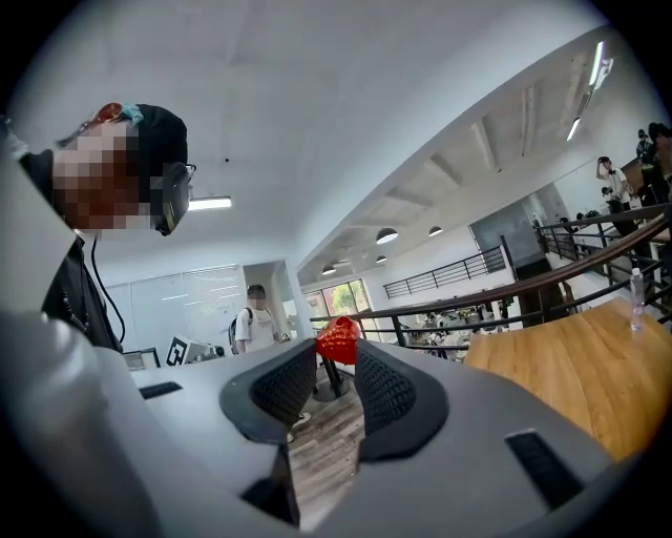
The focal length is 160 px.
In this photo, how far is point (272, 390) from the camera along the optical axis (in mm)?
68

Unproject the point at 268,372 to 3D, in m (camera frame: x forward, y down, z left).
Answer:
(0.068, 0.053, 0.036)

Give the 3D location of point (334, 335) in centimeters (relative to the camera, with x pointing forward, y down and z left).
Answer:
(10.8, 4.8, 0.4)

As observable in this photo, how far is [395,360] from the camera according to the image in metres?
0.078

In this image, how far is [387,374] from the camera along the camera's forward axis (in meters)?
0.075

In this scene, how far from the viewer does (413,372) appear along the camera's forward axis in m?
0.067

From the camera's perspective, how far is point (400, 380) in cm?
6.7

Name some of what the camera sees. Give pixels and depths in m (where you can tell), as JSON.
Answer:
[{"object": "railing", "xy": [496, 293]}, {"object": "white shirt", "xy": [255, 321]}, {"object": "red strawberry", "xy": [337, 339], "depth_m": 0.106}]

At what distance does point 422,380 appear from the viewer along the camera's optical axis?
0.061 meters

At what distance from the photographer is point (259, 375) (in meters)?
0.064

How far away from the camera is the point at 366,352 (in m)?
0.093

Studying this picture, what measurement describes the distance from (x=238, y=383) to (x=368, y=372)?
0.244ft
